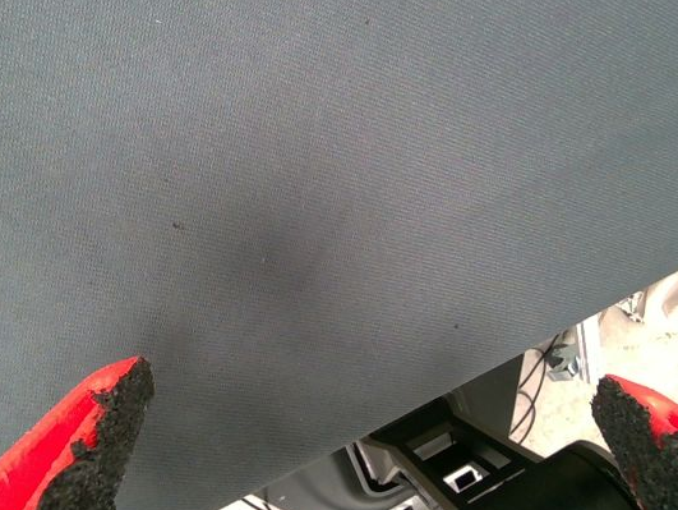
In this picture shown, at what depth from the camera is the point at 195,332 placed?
14.3 centimetres

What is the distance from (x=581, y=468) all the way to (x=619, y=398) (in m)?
0.414

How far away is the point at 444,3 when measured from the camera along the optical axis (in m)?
0.148

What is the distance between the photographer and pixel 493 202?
16.6 cm

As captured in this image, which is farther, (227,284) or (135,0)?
(227,284)

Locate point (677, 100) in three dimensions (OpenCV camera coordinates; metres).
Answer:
(0.122, -0.056, 0.181)

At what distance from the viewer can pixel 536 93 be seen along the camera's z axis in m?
0.163

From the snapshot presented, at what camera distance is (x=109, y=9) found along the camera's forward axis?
4.77 inches

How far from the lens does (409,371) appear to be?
16.9cm

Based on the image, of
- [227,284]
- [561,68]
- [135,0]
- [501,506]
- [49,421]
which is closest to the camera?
[49,421]

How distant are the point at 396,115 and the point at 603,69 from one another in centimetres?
7.8

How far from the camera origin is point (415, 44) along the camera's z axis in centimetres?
14.7

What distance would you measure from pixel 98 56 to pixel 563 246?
0.158 metres

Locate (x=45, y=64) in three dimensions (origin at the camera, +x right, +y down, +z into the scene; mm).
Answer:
(-72, -46, 119)

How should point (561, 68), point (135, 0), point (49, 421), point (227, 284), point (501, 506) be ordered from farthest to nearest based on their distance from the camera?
point (501, 506) > point (561, 68) > point (227, 284) > point (135, 0) > point (49, 421)

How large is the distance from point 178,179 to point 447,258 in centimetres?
8.8

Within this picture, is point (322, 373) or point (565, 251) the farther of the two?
point (565, 251)

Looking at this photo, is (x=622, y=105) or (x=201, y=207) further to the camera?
(x=622, y=105)

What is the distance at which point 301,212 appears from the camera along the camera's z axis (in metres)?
0.146

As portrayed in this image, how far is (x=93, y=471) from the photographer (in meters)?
0.073

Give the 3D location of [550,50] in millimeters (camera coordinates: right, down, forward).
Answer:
(68, -66, 162)

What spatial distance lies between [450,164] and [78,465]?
0.424ft

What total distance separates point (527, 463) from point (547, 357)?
79.1 cm
